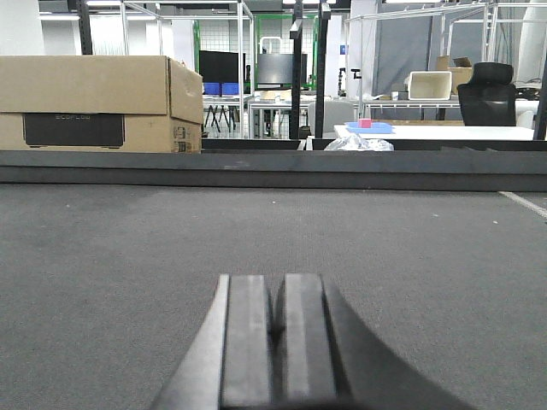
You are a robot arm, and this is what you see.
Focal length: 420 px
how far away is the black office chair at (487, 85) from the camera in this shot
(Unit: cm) It's roughly 268.7 cm from the lens.
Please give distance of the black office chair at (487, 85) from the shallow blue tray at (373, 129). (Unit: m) It's about 1.025 m.
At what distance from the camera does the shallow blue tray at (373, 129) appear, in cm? 219.2 cm or so.
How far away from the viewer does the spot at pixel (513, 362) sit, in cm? Looks like 36.8 cm.
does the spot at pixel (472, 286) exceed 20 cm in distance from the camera yep
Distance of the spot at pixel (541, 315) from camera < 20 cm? nope
